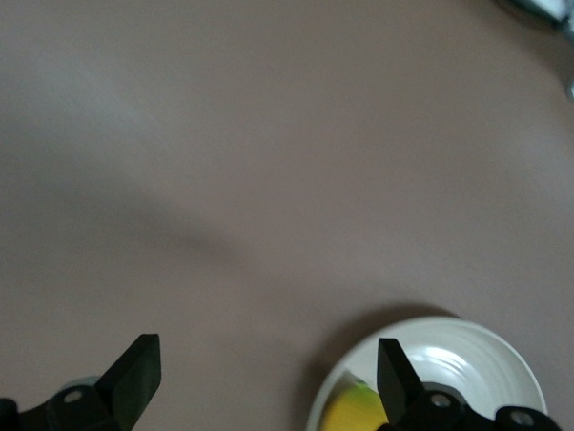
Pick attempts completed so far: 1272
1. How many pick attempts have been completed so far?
1272 pick attempts
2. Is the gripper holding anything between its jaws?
No, the jaws are open with nothing held between them.
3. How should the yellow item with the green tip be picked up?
Close the jaws gently around its sides, without squeezing hard, and lift it straight up.
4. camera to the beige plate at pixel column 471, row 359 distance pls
Depth: 27.1 cm.
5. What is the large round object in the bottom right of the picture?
It is a shiny white plate or shallow bowl.
